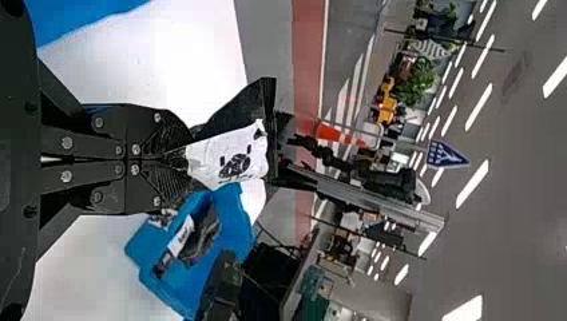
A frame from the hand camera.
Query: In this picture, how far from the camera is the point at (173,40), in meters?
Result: 0.411
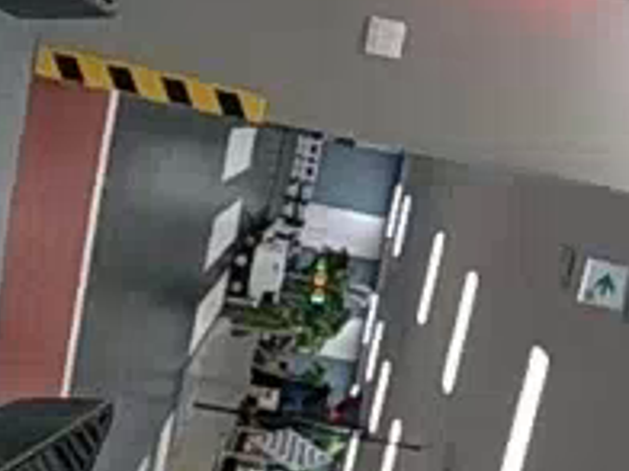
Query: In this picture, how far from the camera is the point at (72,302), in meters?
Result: 3.507
